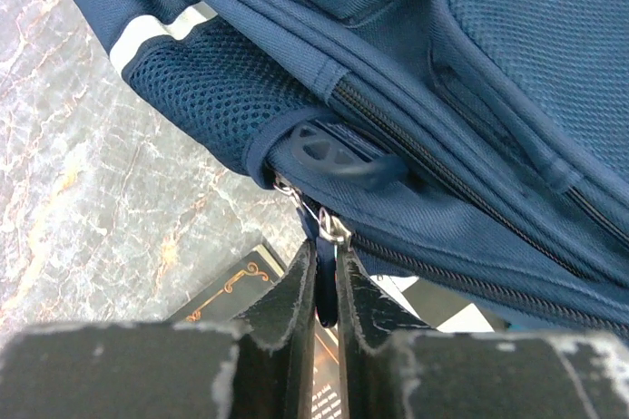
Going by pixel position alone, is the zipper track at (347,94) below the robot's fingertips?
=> Nope.
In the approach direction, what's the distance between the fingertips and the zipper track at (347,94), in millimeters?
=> The zipper track at (347,94): 25 mm.
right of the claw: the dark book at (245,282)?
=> Nope.
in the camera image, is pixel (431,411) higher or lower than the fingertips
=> Pixel (431,411) is lower in the camera image.
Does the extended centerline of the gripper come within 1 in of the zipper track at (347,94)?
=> Nope.
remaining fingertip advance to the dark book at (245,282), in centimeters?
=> Around 5.4 cm to go.
